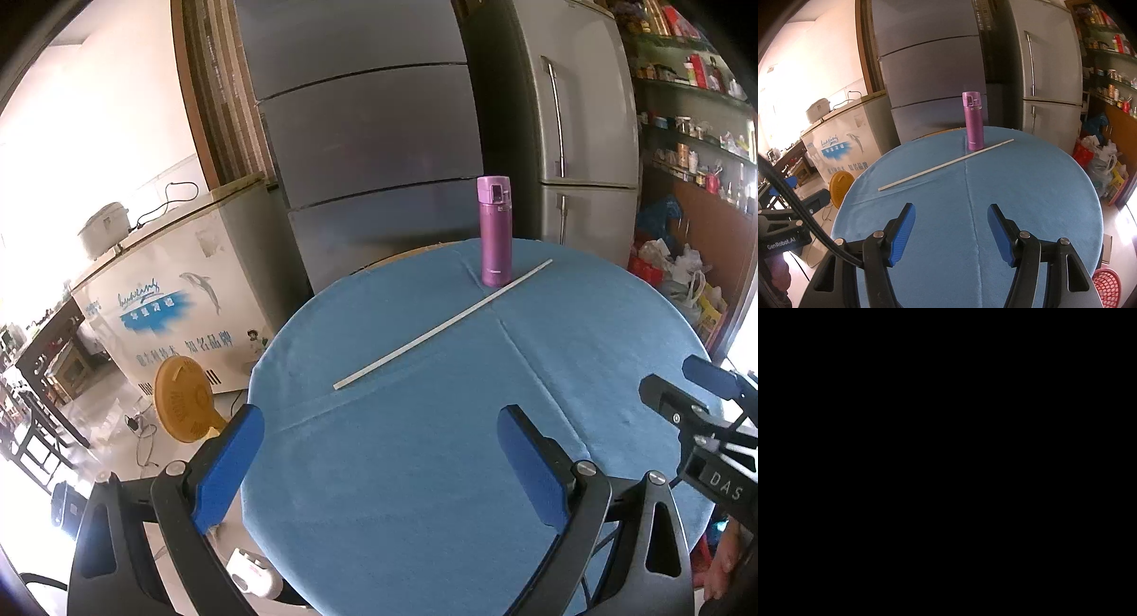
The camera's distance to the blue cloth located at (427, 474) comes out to 11.3 inches.
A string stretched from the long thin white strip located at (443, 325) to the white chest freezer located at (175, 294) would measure 39.0 inches.
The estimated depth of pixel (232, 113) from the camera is 41.6 inches.
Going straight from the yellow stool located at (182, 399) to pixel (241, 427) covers 40.3 inches.
